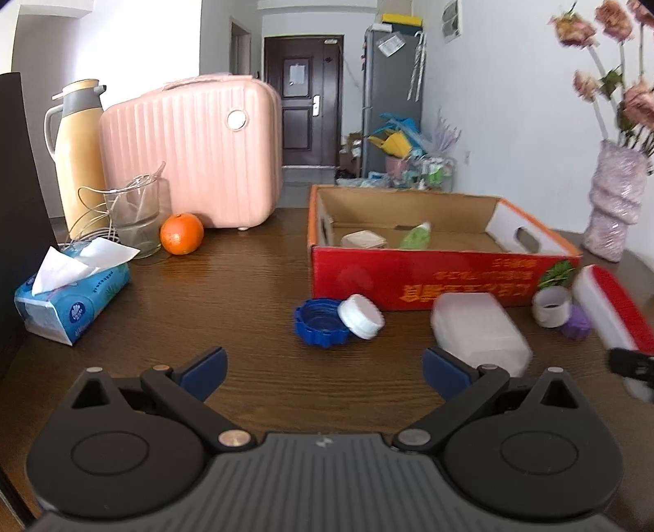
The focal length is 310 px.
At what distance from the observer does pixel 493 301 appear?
0.255 metres

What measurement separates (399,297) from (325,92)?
4.587m

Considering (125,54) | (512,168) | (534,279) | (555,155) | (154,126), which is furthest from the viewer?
(125,54)

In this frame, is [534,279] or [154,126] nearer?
[534,279]

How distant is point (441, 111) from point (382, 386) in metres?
2.431

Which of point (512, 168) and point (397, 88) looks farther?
point (397, 88)

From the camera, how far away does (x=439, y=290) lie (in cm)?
29.1

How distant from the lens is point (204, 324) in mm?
280

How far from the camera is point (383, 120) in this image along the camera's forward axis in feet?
8.578

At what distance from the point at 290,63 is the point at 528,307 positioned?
4.748m

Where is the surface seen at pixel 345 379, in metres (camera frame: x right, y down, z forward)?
(0.014, 0.088, 0.228)

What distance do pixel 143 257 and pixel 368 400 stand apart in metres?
0.374

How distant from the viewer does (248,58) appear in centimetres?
325.6

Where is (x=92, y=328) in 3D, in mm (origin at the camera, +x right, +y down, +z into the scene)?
(-254, 66, 257)

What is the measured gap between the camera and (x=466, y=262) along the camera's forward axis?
27.5cm

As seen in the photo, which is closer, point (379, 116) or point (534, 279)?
point (534, 279)

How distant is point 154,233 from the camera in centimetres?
40.0

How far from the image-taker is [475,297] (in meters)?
0.258

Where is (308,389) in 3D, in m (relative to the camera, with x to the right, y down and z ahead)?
(-0.014, 0.093, 0.219)

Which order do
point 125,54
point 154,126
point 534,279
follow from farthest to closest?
point 125,54, point 154,126, point 534,279

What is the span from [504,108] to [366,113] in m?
1.746

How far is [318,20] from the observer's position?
3443 millimetres

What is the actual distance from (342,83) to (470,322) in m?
4.651
